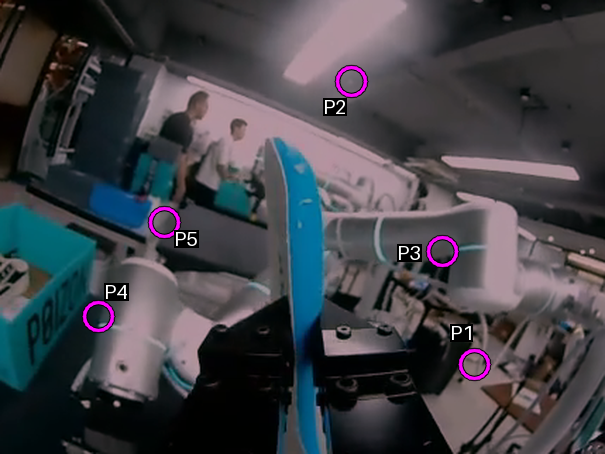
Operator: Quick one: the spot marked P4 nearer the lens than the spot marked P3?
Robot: nope
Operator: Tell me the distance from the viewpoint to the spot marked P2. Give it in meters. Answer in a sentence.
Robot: The camera is separated from the spot marked P2 by 3.52 meters.
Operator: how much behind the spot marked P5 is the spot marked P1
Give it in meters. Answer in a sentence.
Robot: The spot marked P1 sits deeper in the scene than the spot marked P5, by 1.22 meters.
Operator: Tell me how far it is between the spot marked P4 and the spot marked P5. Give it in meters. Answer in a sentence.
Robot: The direct distance between the spot marked P4 and the spot marked P5 works out to 1.13 meters.
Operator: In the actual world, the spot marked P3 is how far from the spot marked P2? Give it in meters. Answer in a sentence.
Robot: In the real scene, the spot marked P3 and the spot marked P2 are separated by 3.63 meters, point to point.
